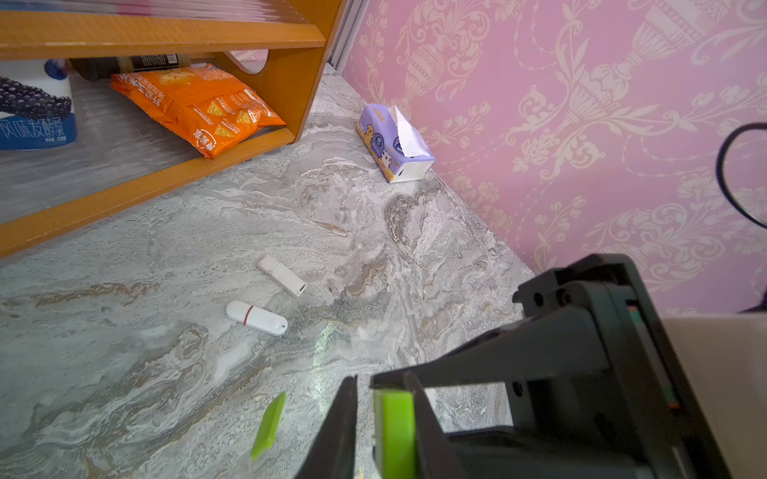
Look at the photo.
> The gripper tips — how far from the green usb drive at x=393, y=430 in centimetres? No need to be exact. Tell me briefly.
Approximately 3 cm.
